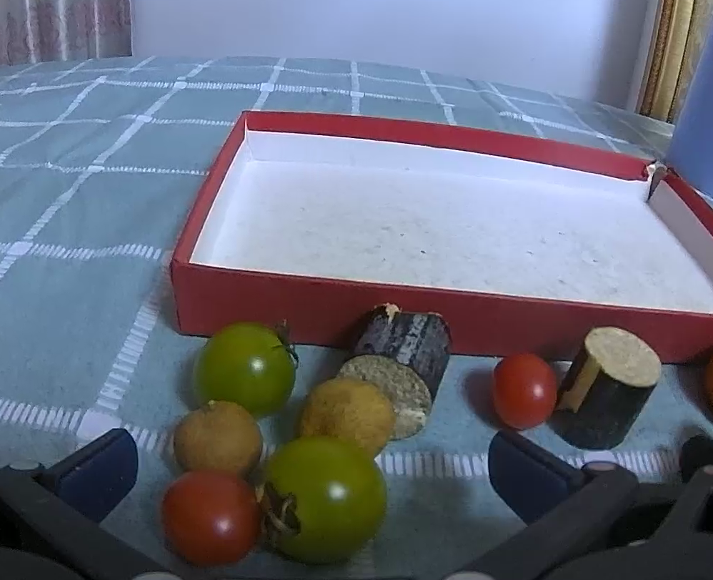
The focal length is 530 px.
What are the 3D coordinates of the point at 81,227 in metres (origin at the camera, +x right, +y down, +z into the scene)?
(-0.149, -0.035, 0.261)

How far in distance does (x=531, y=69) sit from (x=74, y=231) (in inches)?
40.17

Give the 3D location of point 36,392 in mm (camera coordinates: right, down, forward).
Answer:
(-116, 37, 166)

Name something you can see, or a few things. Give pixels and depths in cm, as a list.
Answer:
- green tomato (326, 500): 12.2 cm
- red tomato (211, 518): 12.0 cm
- red box (472, 320): 20.3 cm

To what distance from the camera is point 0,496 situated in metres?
0.072

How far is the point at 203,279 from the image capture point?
19.2 centimetres

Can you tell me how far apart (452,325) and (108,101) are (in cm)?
40.9

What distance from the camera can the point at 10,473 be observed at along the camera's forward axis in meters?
0.080

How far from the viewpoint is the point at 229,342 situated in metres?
0.164

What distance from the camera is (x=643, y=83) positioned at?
34.48 inches

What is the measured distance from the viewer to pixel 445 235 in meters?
0.289

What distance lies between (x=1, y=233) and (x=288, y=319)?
0.183 meters

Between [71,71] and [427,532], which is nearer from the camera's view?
[427,532]

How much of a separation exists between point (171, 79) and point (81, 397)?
0.442 meters

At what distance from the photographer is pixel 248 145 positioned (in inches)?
13.45

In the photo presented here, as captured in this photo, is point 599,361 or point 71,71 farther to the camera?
point 71,71

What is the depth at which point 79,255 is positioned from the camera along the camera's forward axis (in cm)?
24.0

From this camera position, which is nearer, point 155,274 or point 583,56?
point 155,274
